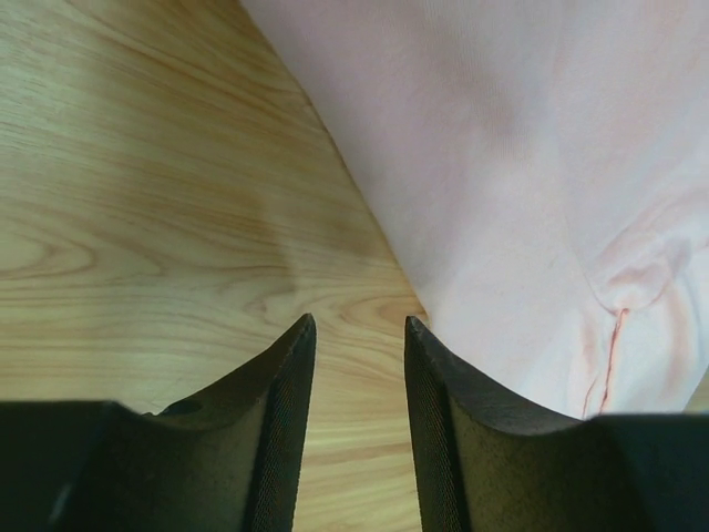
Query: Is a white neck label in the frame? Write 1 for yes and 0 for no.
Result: 0
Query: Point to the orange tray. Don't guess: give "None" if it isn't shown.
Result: None
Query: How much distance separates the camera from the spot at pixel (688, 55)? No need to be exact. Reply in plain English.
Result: It's about 6 in away.
